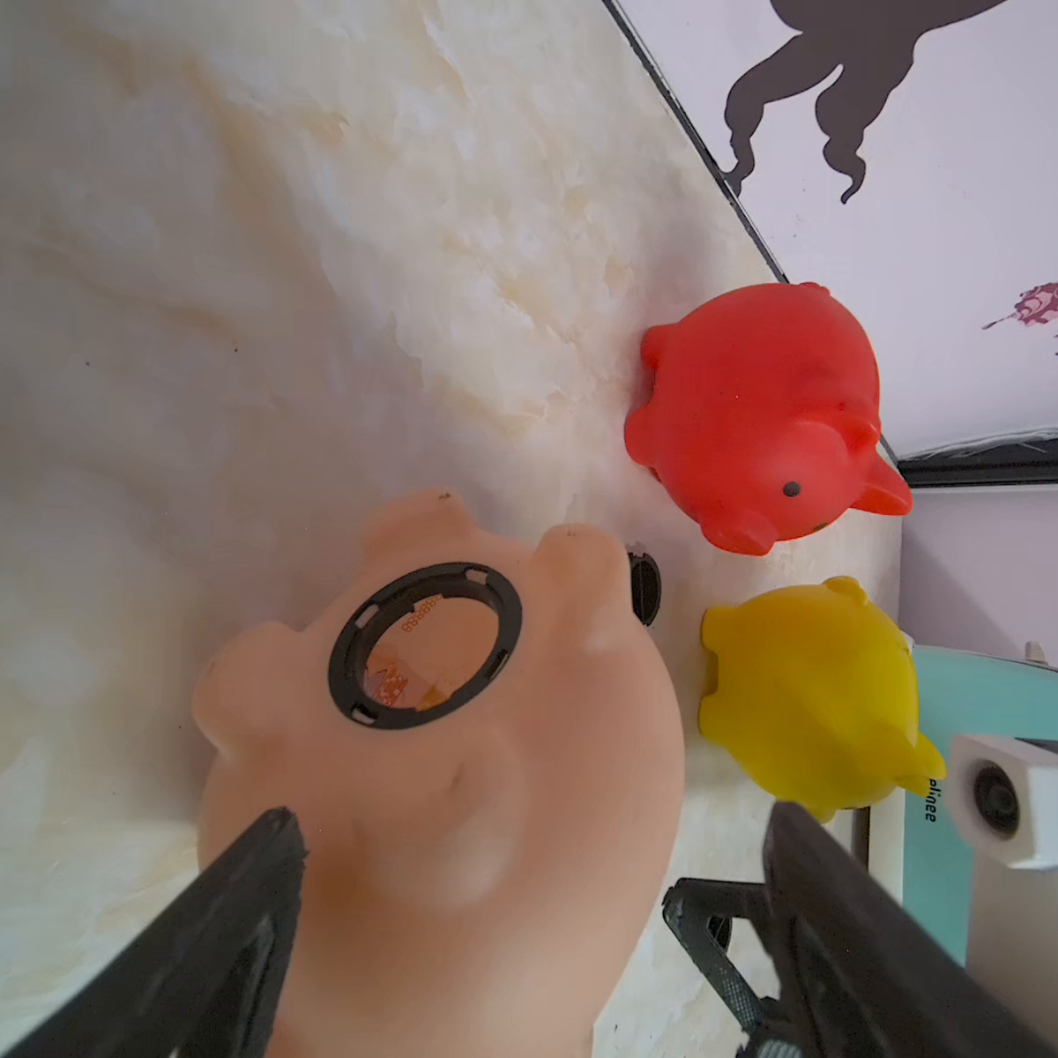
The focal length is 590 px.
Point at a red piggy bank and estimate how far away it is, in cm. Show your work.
Location: (752, 431)
Edges: (720, 296), (789, 539)
Span in the image = sqrt((789 - 720)^2 + (539 - 296)^2) = 253 px
Physical span ≈ 10.9 cm
Distance = focal length * physical span / span in the image = 590 * 10.9 / 253 = 25.4 cm
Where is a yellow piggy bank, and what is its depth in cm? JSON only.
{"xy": [811, 707], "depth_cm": 30.0}
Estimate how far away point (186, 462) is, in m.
0.151
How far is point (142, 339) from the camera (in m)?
0.144
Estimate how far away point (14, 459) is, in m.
0.127
